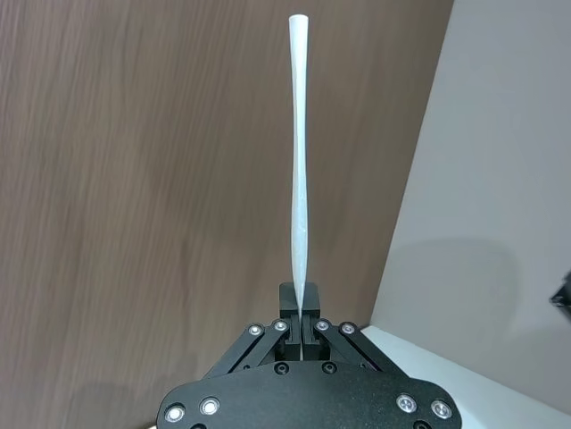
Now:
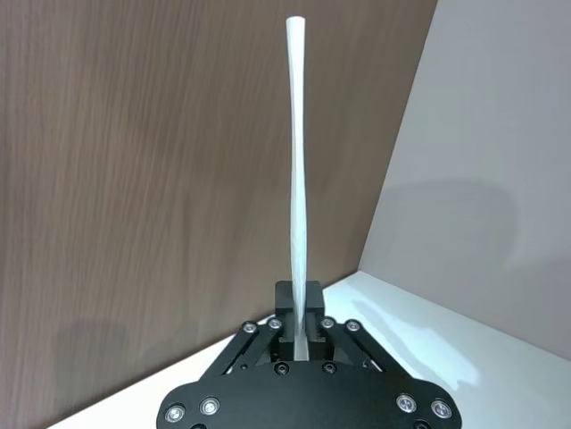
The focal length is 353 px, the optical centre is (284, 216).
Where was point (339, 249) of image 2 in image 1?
[350, 304]
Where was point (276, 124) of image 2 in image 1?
[286, 197]
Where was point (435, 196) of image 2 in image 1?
[440, 254]
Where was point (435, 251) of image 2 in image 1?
[443, 307]
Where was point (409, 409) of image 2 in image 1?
on the gripper
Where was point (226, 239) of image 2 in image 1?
[243, 293]
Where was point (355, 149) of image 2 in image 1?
[361, 213]
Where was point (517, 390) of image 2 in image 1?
out of view
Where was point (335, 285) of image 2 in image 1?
hidden
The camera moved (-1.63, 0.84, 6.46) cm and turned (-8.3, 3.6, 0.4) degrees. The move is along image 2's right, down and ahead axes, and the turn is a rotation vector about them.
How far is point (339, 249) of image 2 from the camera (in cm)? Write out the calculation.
Match in image 1: (350, 304)
Lens distortion: small
Without the rotation = (350, 304) rotated by (8.3, -3.6, -0.4) degrees = (326, 250)
Parallax in x = 326 - 339 = -13 px
Pixels from centre = 326 - 284 = 42 px
Depth = (focal length × move right - pixels from centre × move ahead) / parallax = (353 × (-1.63) - 42 × 6.46) / (-13) = (-575.39 - 271.32) / (-13) = -846.71 / (-13) = 65.1 cm
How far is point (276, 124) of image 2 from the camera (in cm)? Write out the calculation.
Match in image 1: (286, 197)
Lens distortion: small
Without the rotation = (286, 197) rotated by (8.3, -3.6, -0.4) degrees = (263, 145)
Parallax in y = 145 - 124 = 21 px
Pixels from centre = 145 - 216 = -71 px
Depth = (focal length × move down - pixels from centre × move ahead) / parallax = (353 × 0.84 - (-71) × 6.46) / 21 = (296.52 - (-458.66)) / 21 = 755.18 / 21 = 36.0 cm
